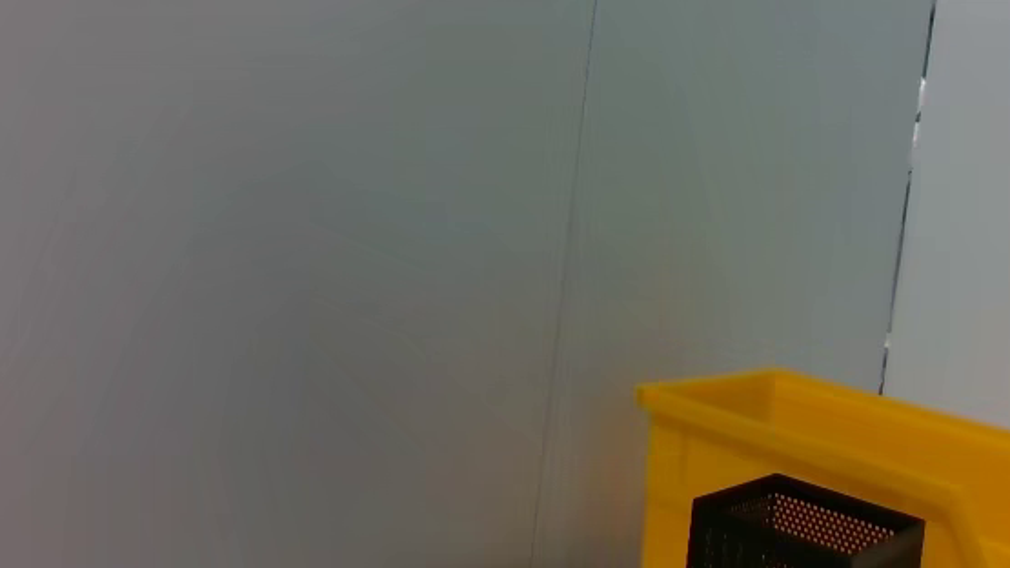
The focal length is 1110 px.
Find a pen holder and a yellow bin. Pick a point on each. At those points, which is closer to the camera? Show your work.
Pen holder: pixel (797, 557), depth ≈ 42.8 cm
Yellow bin: pixel (979, 474), depth ≈ 60.4 cm
Depths: 42.8 < 60.4
Answer: pen holder
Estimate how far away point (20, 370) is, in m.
0.422
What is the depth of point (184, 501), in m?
0.475
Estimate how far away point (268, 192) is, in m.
0.483
